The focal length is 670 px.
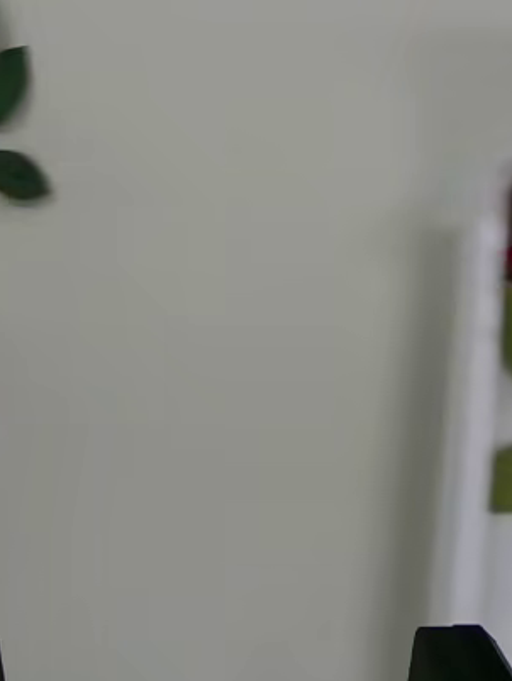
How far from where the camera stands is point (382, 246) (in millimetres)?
370

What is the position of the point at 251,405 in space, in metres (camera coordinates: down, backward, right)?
(0.035, -0.361, -0.003)

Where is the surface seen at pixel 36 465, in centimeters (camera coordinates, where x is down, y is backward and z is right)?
(6.9, -36.0, -12.1)

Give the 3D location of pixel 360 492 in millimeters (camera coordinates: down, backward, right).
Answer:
(78, -352, 53)

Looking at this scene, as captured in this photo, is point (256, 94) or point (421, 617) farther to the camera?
point (256, 94)

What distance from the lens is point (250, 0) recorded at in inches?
15.61

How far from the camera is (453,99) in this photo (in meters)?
0.381

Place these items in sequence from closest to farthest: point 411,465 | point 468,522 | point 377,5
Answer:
point 468,522 < point 411,465 < point 377,5

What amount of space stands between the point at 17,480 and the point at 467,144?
0.310 metres

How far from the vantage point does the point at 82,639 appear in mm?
346

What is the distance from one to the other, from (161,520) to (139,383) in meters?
0.074

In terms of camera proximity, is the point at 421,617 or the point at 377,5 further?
the point at 377,5

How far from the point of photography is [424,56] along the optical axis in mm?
386

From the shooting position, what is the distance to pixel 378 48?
0.388m

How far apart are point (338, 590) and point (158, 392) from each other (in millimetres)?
137

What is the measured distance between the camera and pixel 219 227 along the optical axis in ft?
1.234

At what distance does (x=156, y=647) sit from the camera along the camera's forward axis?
34.4 cm

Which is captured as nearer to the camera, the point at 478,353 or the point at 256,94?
the point at 478,353

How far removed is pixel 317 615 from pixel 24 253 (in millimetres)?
255

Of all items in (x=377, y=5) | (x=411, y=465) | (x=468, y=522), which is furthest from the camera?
(x=377, y=5)

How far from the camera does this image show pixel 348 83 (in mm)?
386

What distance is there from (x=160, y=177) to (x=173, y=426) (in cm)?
14.4

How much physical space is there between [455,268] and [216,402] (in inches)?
5.77
